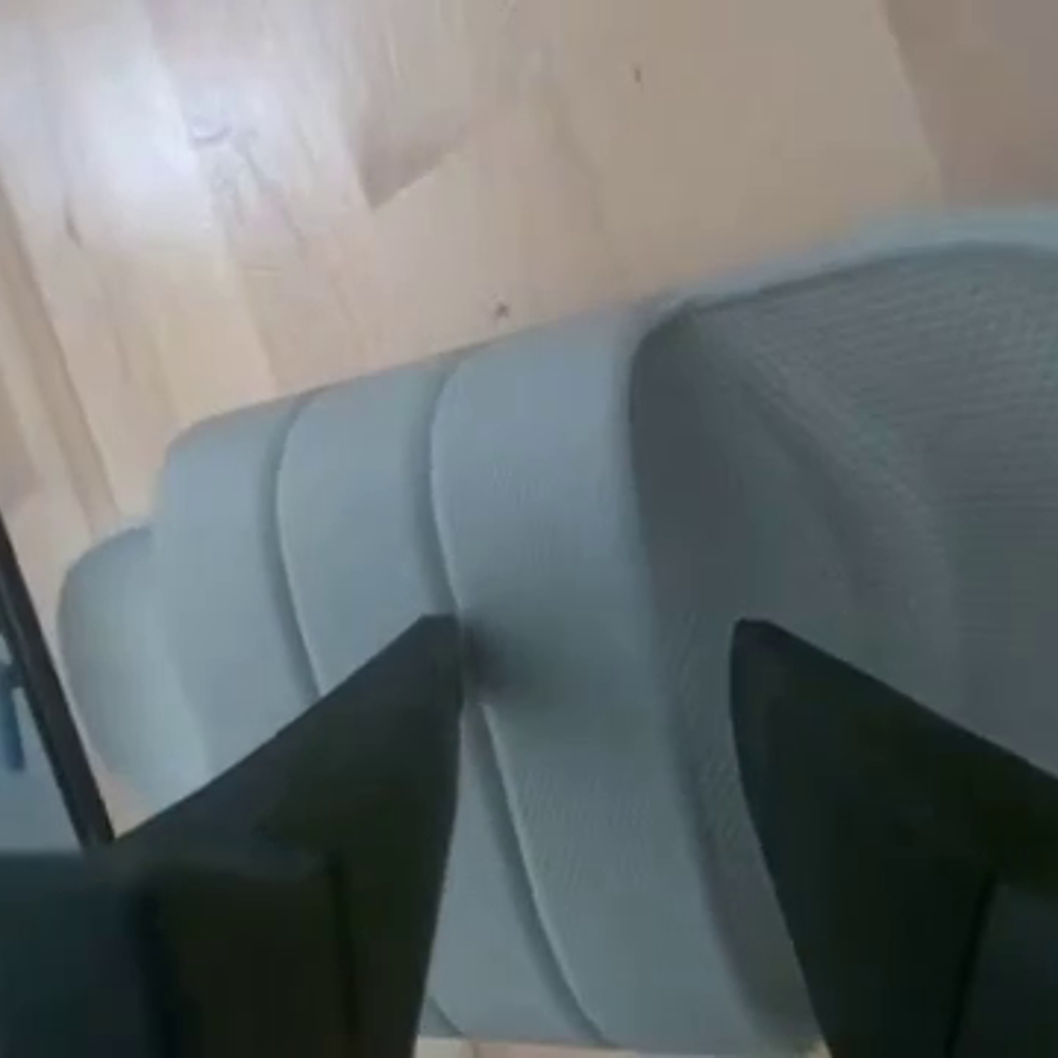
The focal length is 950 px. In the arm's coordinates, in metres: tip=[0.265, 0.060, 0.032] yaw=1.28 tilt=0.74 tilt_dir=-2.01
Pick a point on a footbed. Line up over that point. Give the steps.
Footbed: at (1041, 412)
Going straight down, the gripper lands at: (596, 685)
Error right in the image ≈ 0.037 m
Error up in the image ≈ 0.033 m
Image right, in the arm's axes = (cos(yaw), sin(yaw)) = (cos(1.28), sin(1.28)) = (0.287, 0.958)
Image up, in the arm's axes = (-sin(yaw), cos(yaw)) = (-0.958, 0.287)
Move = error right × image right + error up × image up = 0.037 × (0.287, 0.958) + 0.033 × (-0.958, 0.287) = (-0.021, 0.045) m
Target = tip + move = (0.265, 0.060) + (-0.021, 0.045) = (0.244, 0.105) m
Length of the move = √((-0.021)² + 0.045²) = 0.050 m
Lined up to begin with (within 0.02 m)? 0.050 ≥ 0.02, so no
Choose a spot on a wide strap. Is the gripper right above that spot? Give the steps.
Wide strap: at (333, 559)
Going straight down, the gripper lands at: (596, 685)
Error right in the image ≈ -0.030 m
Error up in the image ≈ 0.013 m
Image right, in the arm's axes = (cos(yaw), sin(yaw)) = (cos(1.28), sin(1.28)) = (0.287, 0.958)
Image up, in the arm's axes = (-sin(yaw), cos(yaw)) = (-0.958, 0.287)
Move = error right × image right + error up × image up = -0.030 × (0.287, 0.958) + 0.013 × (-0.958, 0.287) = (-0.021, -0.025) m
Target = tip + move = (0.265, 0.060) + (-0.021, -0.025) = (0.244, 0.035) m
Length of the move = √((-0.021)² + (-0.025)²) = 0.033 m
Lined up (within 0.02 m)? 0.033 ≥ 0.02, so no
